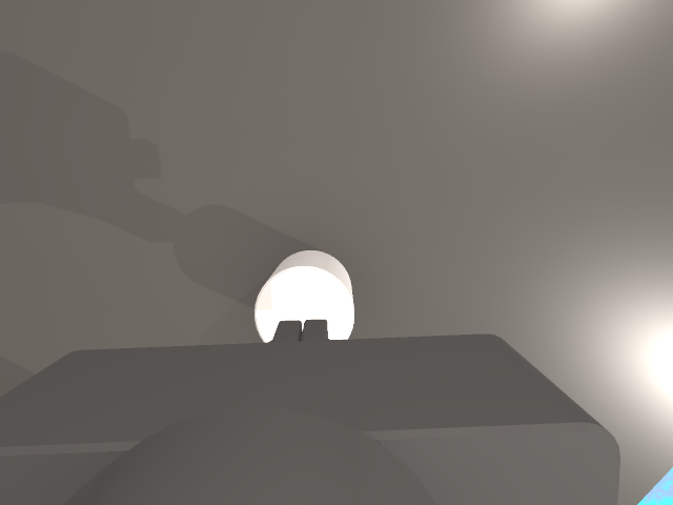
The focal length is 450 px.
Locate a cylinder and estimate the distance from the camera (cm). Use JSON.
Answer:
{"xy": [306, 295], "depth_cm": 17.1}

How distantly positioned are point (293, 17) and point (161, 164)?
89 millimetres

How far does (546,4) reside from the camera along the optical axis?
0.637 ft

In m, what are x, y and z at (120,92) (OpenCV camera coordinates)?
(-0.098, -0.072, 0.201)

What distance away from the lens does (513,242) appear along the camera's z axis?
0.690 feet

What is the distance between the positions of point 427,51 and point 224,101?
0.093 metres

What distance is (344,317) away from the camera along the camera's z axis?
173 mm

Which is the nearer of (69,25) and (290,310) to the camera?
(290,310)

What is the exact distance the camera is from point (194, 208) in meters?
0.209

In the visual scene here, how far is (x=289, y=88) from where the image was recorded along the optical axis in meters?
0.200

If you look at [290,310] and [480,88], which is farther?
[480,88]

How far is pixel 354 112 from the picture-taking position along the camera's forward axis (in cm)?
20.2

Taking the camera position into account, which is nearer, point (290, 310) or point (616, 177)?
point (290, 310)

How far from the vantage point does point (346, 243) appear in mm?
211

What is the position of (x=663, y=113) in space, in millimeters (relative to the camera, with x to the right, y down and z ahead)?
(147, -63, 201)

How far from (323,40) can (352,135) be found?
43mm

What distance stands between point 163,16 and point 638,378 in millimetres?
281

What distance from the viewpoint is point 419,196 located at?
20.7cm
